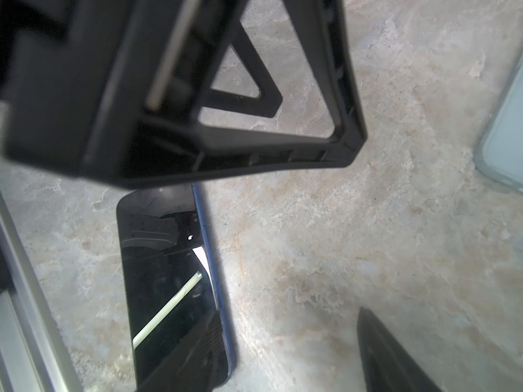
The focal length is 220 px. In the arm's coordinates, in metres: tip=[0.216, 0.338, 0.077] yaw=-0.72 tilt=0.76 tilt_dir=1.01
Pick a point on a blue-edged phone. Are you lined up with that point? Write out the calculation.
Blue-edged phone: at (172, 282)
Spot straight below the gripper: (300, 299)
Offset right in the image: about -0.097 m
Offset up in the image: about 0.011 m
Image right, in the arm's axes = (cos(yaw), sin(yaw)) = (cos(-0.72), sin(-0.72)) = (0.752, -0.659)
Image up, in the arm's axes = (-sin(yaw), cos(yaw)) = (0.659, 0.752)
Move = offset right * image right + offset up * image up = -0.097 * (0.752, -0.659) + 0.011 * (0.659, 0.752) = (-0.066, 0.072) m
New position = tip + move = (0.216, 0.338) + (-0.066, 0.072) = (0.150, 0.410) m
Distance to move = sqrt((-0.066)^2 + 0.072^2) = 0.098 m
Lined up (within 0.02 m)? 0.098 >= 0.02, so no
